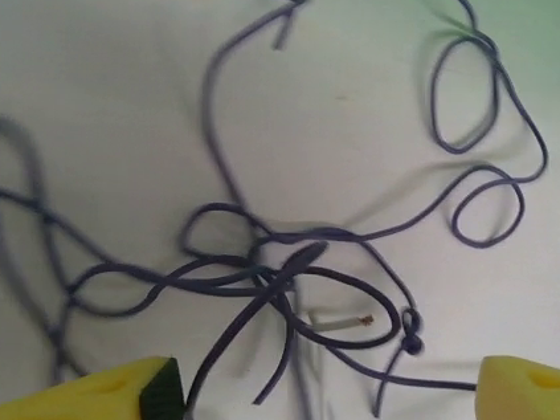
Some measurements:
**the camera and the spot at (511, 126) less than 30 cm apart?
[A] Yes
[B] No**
A

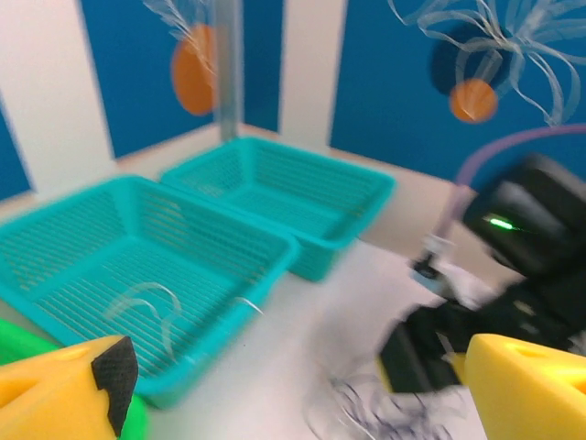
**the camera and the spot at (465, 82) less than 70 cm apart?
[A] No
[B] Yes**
B

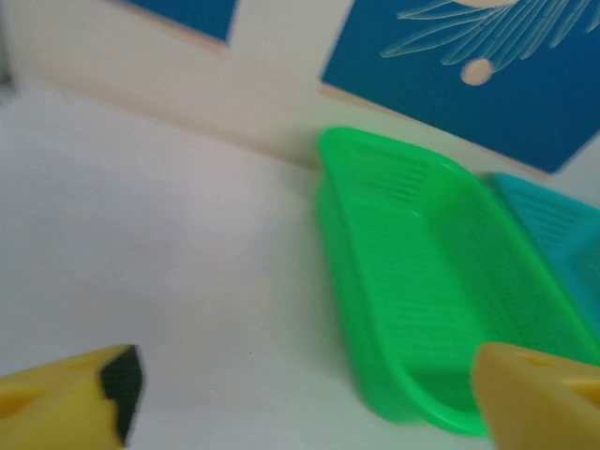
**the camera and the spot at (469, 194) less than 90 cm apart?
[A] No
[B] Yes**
B

